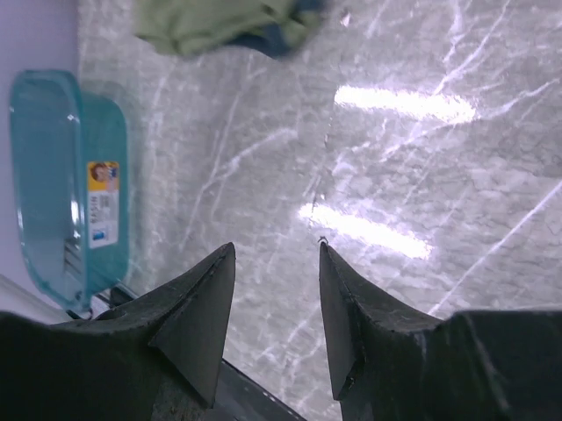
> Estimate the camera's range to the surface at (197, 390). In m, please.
0.090
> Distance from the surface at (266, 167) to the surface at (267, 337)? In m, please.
0.199
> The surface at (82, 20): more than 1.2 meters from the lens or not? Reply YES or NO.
NO
